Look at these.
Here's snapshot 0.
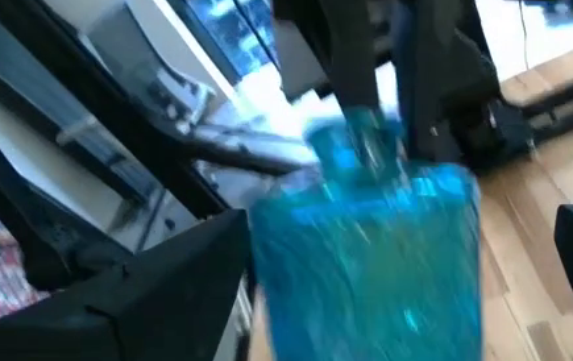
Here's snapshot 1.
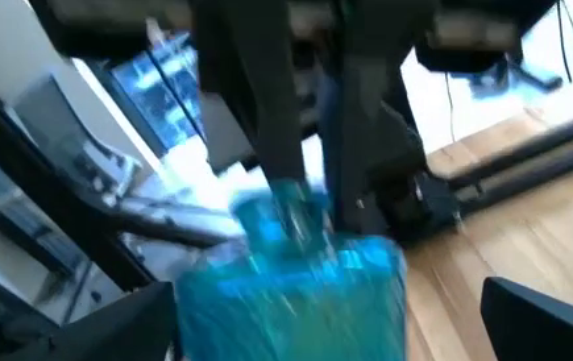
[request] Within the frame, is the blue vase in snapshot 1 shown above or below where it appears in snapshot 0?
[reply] Below.
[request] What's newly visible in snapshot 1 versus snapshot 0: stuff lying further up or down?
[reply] Up.
